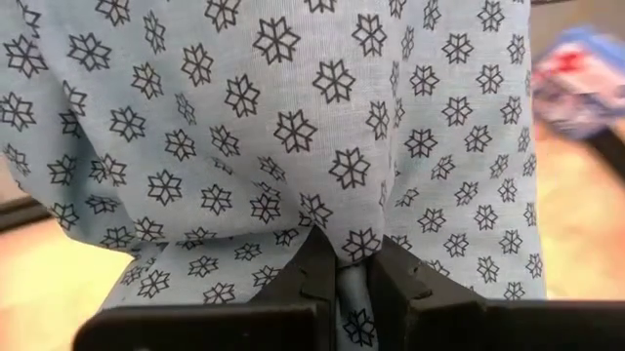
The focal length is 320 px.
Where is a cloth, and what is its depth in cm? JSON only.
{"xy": [222, 122], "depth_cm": 8.5}
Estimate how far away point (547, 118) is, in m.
0.56
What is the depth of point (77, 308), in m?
0.28
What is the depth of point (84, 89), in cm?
9.3
